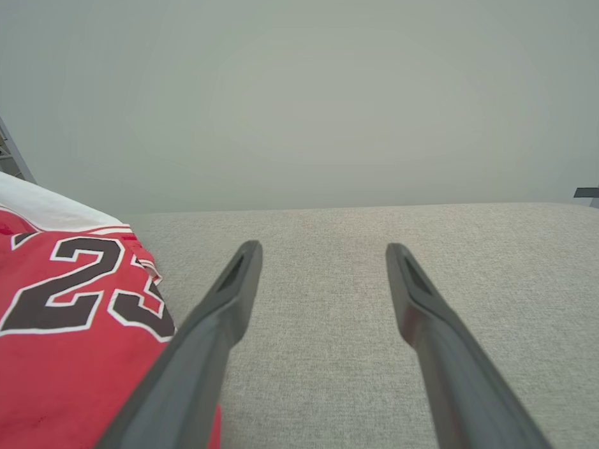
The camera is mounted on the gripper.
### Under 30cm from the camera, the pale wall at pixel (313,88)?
no

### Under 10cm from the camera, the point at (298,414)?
no

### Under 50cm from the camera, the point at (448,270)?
yes

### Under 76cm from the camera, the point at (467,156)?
yes

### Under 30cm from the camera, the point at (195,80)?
no

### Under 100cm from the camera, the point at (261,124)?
yes

